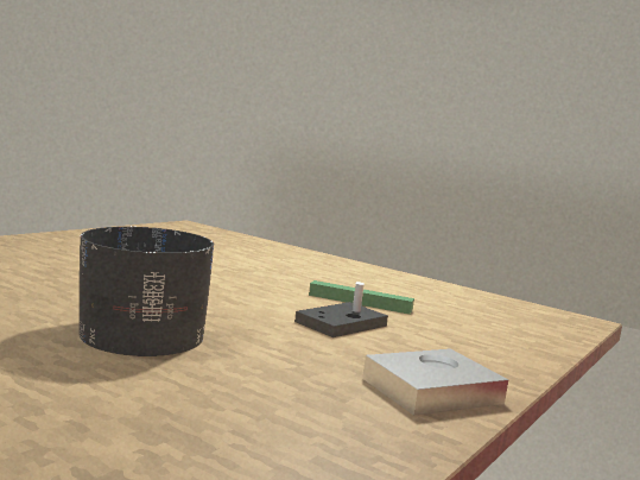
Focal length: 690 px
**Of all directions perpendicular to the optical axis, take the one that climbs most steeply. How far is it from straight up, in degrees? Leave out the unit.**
10

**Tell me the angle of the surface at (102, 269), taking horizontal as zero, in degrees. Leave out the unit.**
89

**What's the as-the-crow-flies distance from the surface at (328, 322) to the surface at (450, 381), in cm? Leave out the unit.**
23

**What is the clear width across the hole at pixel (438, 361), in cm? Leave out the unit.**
4

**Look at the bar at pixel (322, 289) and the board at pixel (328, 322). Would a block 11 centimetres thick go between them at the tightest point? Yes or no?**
no

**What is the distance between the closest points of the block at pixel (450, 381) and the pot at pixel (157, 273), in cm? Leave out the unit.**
20

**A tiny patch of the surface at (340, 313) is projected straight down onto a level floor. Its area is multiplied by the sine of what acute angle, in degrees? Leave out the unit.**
89

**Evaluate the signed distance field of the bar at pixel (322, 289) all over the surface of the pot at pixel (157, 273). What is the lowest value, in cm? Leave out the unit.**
26

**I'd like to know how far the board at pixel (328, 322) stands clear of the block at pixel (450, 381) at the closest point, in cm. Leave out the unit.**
13

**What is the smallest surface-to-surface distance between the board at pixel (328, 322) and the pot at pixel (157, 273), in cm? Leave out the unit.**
14

